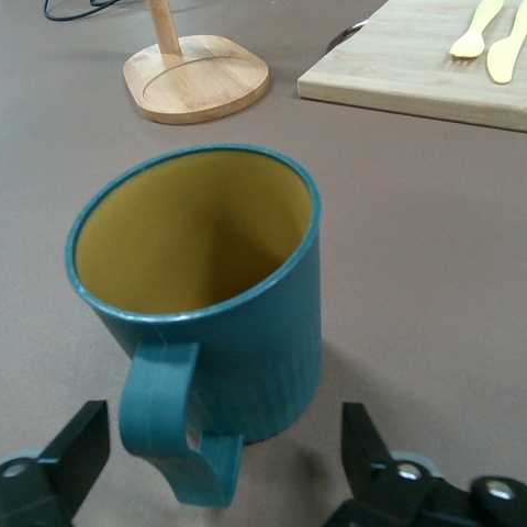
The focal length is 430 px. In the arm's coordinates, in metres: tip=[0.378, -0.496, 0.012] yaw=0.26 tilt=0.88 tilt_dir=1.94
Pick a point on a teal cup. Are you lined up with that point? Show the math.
Teal cup: at (193, 253)
Going straight down, the gripper lands at: (224, 428)
Error right in the image ≈ -0.009 m
Error up in the image ≈ 0.067 m
Image right, in the arm's axes = (cos(yaw), sin(yaw)) = (cos(0.26), sin(0.26)) = (0.966, 0.257)
Image up, in the arm's axes = (-sin(yaw), cos(yaw)) = (-0.257, 0.966)
Move = error right * image right + error up * image up = -0.009 * (0.966, 0.257) + 0.067 * (-0.257, 0.966) = (-0.026, 0.062) m
New position = tip + move = (0.378, -0.496) + (-0.026, 0.062) = (0.352, -0.434) m
Length of the move = sqrt((-0.026)^2 + 0.062^2) = 0.067 m
Lined up (within 0.02 m)? 0.067 >= 0.02, so no
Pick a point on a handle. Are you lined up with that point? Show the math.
Handle: at (202, 474)
Going straight down, the gripper lands at: (224, 428)
Error right in the image ≈ 0.000 m
Error up in the image ≈ -0.026 m
Image right, in the arm's axes = (cos(yaw), sin(yaw)) = (cos(0.26), sin(0.26)) = (0.966, 0.257)
Image up, in the arm's axes = (-sin(yaw), cos(yaw)) = (-0.257, 0.966)
Move = error right * image right + error up * image up = 0.000 * (0.966, 0.257) + (-0.026) * (-0.257, 0.966) = (0.007, -0.025) m
New position = tip + move = (0.378, -0.496) + (0.007, -0.025) = (0.385, -0.521) m
Length of the move = sqrt(0.007^2 + (-0.025)^2) = 0.026 m
Lined up (within 0.02 m)? 0.026 >= 0.02, so no
